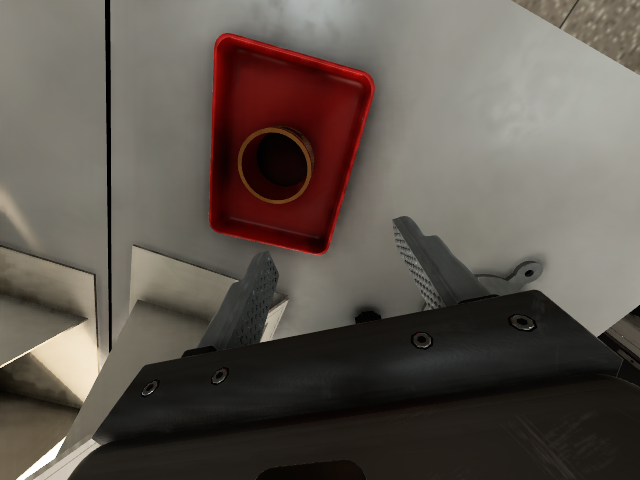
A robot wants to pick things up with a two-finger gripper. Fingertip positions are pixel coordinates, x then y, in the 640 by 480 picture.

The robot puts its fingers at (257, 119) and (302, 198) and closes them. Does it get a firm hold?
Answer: Yes

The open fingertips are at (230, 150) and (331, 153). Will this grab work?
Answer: Yes

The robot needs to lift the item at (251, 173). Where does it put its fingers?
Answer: [[247, 124], [311, 195]]

